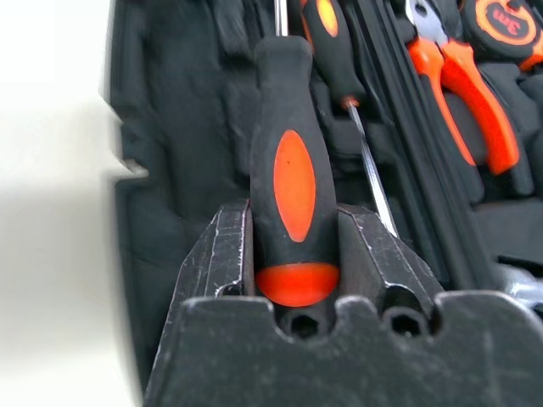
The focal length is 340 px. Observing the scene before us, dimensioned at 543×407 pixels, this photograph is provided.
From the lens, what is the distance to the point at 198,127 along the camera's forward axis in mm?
159

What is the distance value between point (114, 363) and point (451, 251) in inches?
5.65

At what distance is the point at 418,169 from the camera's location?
156 mm

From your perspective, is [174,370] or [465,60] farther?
[465,60]

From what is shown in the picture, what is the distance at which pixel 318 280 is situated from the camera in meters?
0.086

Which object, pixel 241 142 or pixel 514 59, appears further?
pixel 514 59

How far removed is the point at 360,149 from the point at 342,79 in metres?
0.041

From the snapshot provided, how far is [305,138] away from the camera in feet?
0.322

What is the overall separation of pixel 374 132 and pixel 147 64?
0.379 feet

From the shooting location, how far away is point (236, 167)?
15.3cm

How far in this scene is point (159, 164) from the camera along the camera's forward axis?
0.455 ft

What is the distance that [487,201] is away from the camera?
17.0cm

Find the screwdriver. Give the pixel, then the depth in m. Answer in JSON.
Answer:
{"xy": [292, 170], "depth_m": 0.093}

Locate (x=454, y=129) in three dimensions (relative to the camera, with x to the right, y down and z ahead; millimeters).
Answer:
(93, -37, 169)

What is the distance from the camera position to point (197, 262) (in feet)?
0.227

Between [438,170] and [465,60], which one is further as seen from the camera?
[465,60]

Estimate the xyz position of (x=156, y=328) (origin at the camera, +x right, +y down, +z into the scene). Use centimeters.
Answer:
(-4.0, 4.5, 11.7)

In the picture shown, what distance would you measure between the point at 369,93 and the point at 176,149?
0.339 ft
